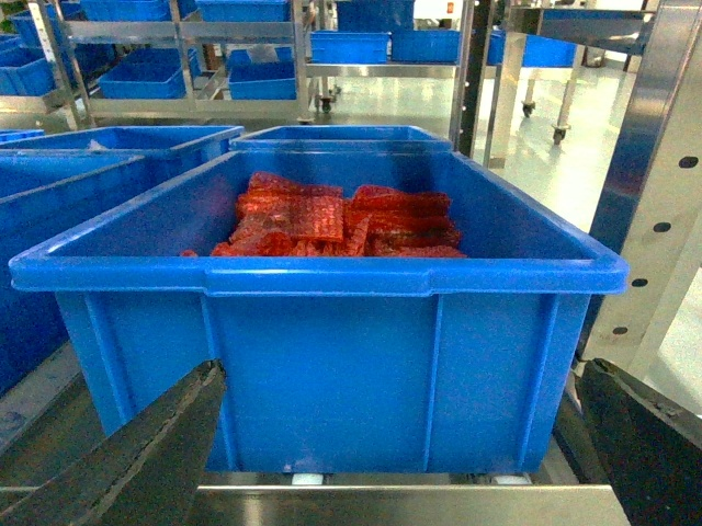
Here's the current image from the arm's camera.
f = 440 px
### What's the distance from my viewpoint to the perforated steel post located at (658, 164)? Roughly is fine.
31 centimetres.

### Does aligning the hand with the perforated steel post located at (658, 164) involve moving right?
Yes.

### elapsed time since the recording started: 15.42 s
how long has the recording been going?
it's been going for 15.42 s.

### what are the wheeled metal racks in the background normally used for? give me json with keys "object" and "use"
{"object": "metal rack", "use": "storing and moving bins or other goods"}

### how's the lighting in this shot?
bright and fairly even

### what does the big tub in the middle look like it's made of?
it looks like it's made of hard plastic.

